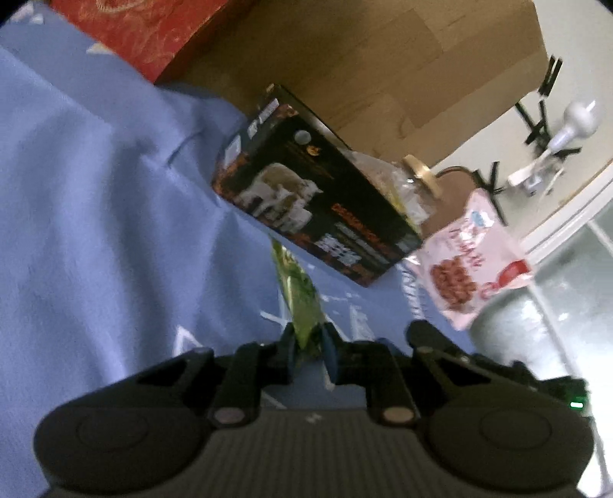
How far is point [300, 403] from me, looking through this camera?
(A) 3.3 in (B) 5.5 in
(B)
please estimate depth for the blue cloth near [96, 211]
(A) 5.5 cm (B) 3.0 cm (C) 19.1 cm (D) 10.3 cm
(D)
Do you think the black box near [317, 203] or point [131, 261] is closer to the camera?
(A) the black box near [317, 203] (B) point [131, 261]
(B)
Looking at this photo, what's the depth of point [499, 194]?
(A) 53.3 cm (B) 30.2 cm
(A)
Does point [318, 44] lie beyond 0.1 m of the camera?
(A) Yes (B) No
(A)
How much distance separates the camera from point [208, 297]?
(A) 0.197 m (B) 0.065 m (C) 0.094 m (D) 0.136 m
(D)
